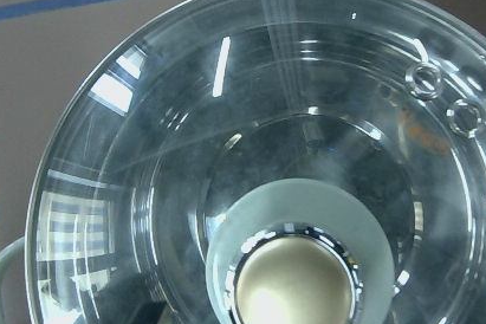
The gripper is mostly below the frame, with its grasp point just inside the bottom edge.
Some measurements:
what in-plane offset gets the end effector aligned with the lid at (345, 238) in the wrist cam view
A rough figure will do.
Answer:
The offset is 5 mm to the right and 14 mm up.
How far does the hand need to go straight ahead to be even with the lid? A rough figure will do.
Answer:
Still 22 mm.
